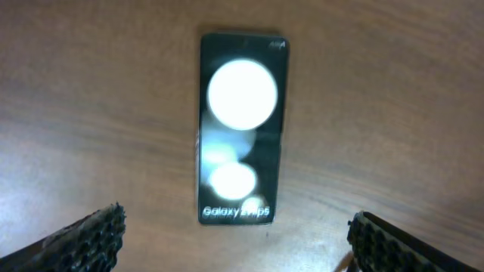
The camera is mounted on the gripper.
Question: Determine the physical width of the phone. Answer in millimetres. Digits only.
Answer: 73

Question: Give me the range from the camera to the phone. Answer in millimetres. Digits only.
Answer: 212

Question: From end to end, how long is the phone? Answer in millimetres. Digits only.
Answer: 168

